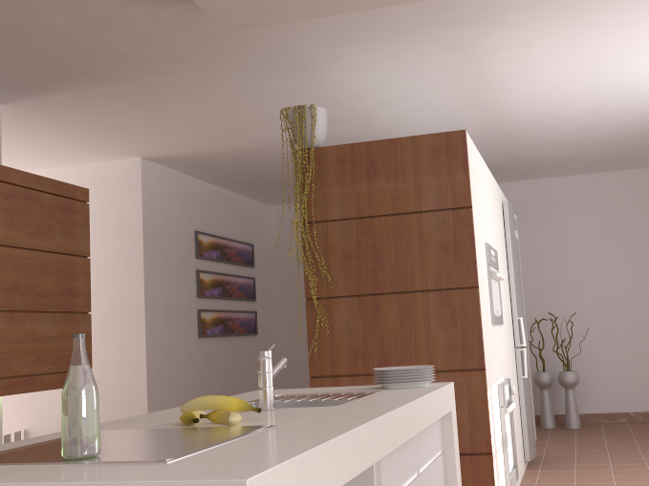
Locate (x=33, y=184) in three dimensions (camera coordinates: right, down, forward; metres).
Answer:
(-1.62, -0.33, 4.74)

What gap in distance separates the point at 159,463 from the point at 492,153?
6.21 m

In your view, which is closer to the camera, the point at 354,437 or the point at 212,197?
the point at 354,437

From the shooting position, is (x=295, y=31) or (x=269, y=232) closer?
(x=295, y=31)

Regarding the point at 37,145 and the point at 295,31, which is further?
the point at 37,145

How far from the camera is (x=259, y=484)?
1306 millimetres

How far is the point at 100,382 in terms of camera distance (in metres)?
6.65

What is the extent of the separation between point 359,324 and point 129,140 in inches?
106

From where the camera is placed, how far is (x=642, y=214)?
8.44 metres

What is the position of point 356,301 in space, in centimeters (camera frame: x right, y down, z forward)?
(16, 30, 435)

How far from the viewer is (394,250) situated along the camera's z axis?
4317mm

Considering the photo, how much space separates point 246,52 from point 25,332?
1903 millimetres

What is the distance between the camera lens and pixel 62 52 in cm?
426

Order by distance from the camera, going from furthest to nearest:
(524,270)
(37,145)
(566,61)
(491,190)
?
(524,270)
(37,145)
(491,190)
(566,61)

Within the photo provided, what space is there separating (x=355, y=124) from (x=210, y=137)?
1069mm

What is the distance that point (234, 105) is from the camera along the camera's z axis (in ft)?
17.7

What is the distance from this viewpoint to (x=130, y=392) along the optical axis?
6.57 metres

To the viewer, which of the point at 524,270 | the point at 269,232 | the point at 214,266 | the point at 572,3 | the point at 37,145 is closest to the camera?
the point at 572,3

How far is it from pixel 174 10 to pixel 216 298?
14.4 ft

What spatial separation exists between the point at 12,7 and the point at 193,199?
13.1 feet

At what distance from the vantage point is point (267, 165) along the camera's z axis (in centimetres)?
732

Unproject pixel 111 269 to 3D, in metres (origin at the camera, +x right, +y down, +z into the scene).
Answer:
(-1.68, 0.21, 6.71)

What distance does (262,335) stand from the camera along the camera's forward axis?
8.97 metres
